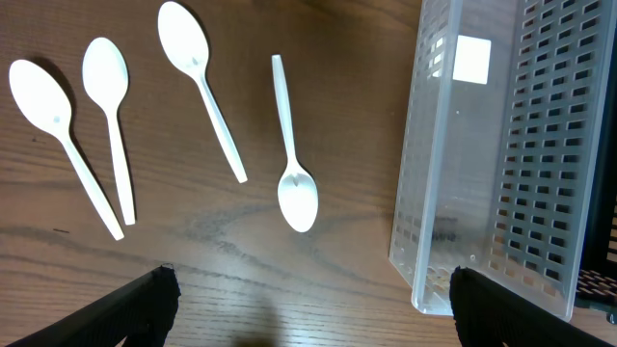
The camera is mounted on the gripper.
* **Euclidean distance the surface at (x=157, y=13) to the surface at (x=32, y=124) (centimetres):** 14.7
* **the surface at (x=157, y=13) distance from lens (centimetres):** 28.0
* **estimated depth of the surface at (x=32, y=124) (centimetres):** 27.1
* **the surface at (x=574, y=49) distance to camera (centimetres):** 25.8
* **depth reading for the surface at (x=122, y=32) (centimetres):** 27.7
